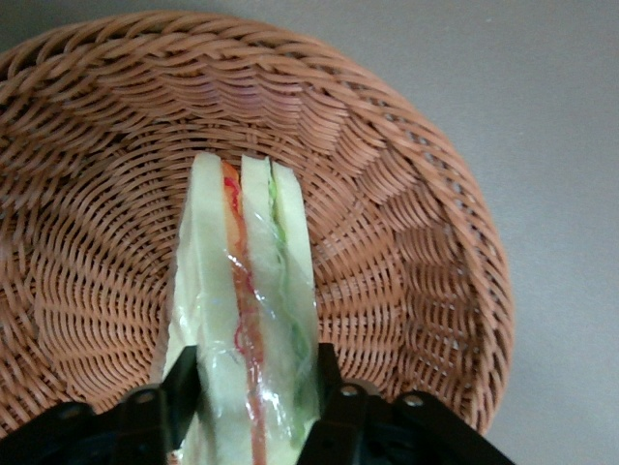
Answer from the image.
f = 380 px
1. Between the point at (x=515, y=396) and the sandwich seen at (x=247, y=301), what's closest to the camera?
The sandwich seen at (x=247, y=301).
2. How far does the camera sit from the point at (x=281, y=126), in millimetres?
Approximately 182 millimetres.
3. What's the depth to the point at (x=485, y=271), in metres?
Approximately 0.165 metres.
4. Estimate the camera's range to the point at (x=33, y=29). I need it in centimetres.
Approximately 18.8 centimetres.
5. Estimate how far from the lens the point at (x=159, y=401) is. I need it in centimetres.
Approximately 11.2 centimetres.
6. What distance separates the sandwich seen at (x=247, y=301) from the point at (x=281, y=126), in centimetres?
Approximately 8.7 centimetres.
